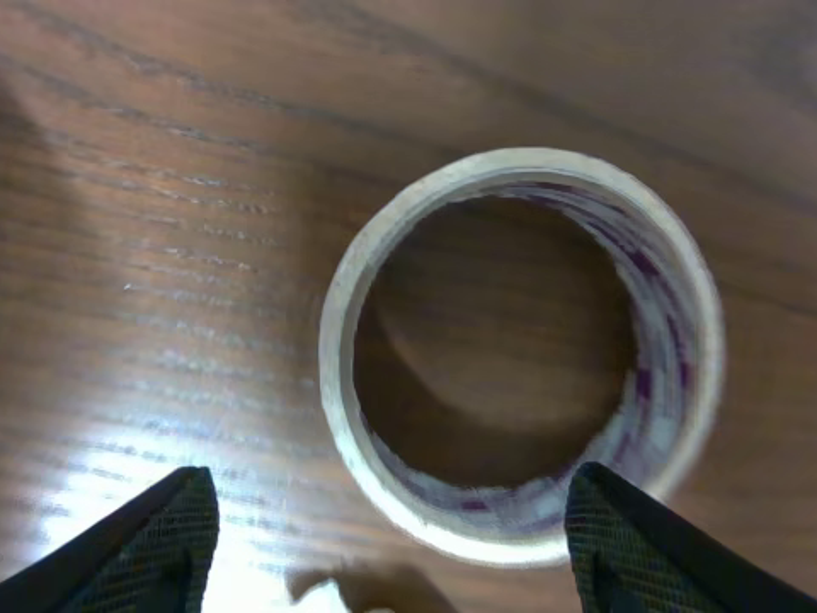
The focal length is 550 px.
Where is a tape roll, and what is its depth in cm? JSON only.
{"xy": [491, 527], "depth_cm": 12.7}
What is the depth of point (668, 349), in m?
0.14
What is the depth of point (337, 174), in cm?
13.6
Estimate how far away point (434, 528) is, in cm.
11.9
